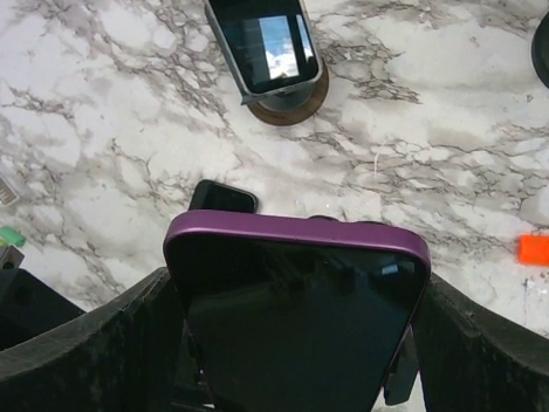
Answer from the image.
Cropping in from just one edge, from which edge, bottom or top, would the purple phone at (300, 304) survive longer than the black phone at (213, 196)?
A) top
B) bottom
A)

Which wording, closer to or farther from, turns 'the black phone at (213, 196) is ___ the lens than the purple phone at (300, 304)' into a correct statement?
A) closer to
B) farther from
B)

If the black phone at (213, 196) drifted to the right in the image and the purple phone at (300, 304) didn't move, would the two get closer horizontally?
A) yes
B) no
A)

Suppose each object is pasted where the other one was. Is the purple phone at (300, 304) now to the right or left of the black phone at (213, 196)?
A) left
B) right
A)

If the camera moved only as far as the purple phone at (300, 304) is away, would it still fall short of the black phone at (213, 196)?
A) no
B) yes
B)

